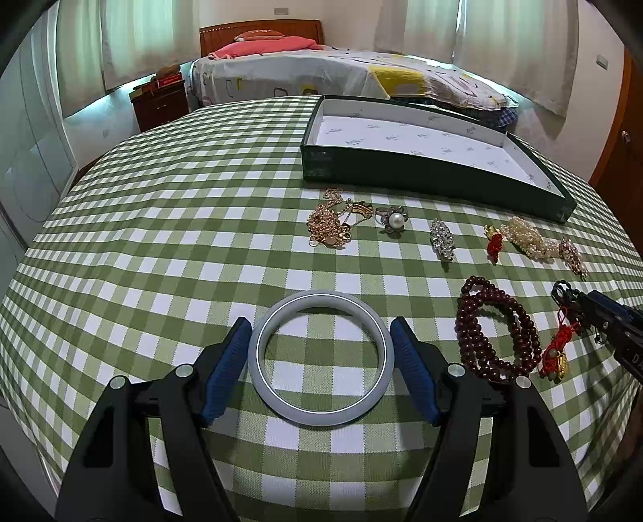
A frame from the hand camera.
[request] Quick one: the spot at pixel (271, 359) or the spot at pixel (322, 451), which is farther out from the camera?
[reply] the spot at pixel (271, 359)
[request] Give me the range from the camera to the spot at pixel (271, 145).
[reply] ~0.265 m
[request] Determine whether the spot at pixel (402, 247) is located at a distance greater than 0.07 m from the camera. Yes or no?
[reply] yes
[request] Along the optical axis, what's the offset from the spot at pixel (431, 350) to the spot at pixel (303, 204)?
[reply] ~0.110 m
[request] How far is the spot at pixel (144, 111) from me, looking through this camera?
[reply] ~1.289 m
